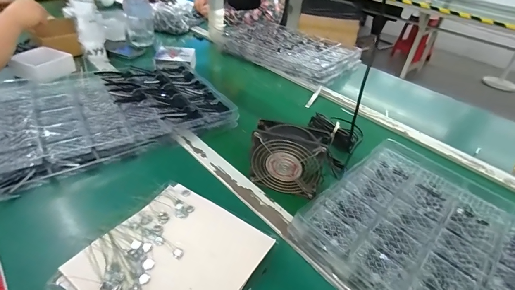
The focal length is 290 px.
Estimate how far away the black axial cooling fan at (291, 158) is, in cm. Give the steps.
Opposite edges: (250, 151), (323, 165)
Real span ≈ 12.5 cm
Span in the image = √((323 − 250)² + (165 − 151)²) = 74 px
Distance from the camera = focal length × real span ÷ span in the image = 290 × 12.5 ÷ 74 = 49.0 cm
